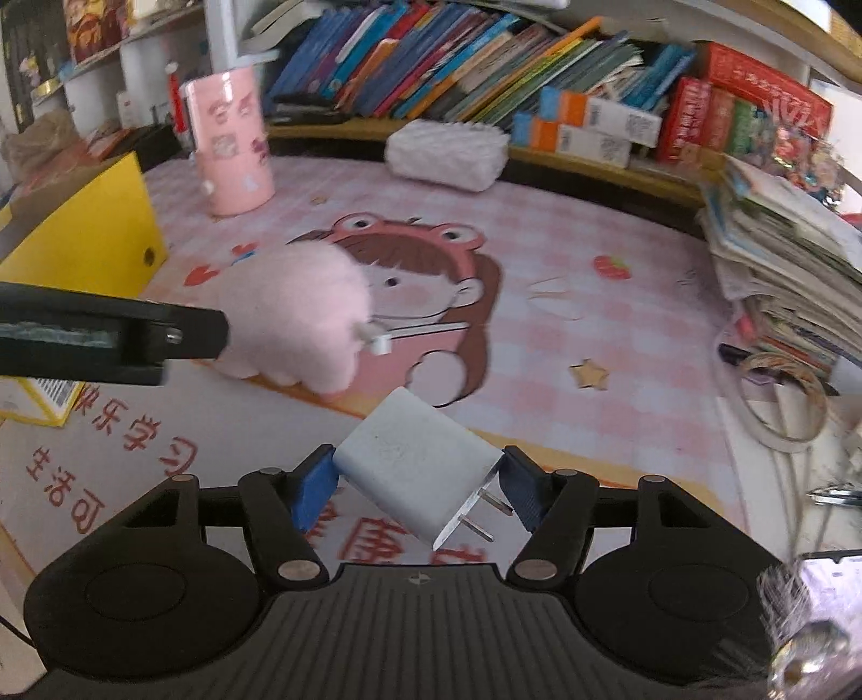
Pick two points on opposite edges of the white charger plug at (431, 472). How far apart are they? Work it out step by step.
Actual size ≈ 3.9 cm
Endpoints: (394, 519), (466, 429)
Size in the image = √((466 - 394)² + (519 - 429)²) = 115 px
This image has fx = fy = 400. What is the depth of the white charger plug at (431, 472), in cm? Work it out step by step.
Depth = focal length × actual size / size in the image = 400 × 3.9 / 115 = 13.6 cm
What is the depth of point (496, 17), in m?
0.363
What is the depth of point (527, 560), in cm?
5.9
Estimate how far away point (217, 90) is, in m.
0.292
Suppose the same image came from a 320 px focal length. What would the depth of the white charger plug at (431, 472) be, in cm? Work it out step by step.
Depth = focal length × actual size / size in the image = 320 × 3.9 / 115 = 10.9 cm
